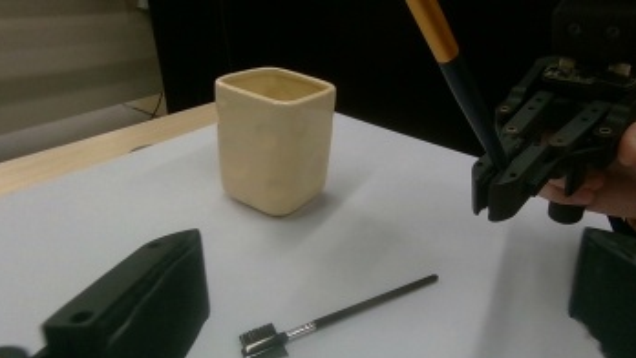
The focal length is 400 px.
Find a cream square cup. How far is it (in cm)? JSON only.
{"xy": [275, 103], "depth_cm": 29.9}
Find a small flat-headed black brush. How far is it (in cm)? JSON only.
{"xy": [262, 342], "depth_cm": 24.8}
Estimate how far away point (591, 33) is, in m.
0.204
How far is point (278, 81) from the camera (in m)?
0.376
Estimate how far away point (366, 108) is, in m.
1.157
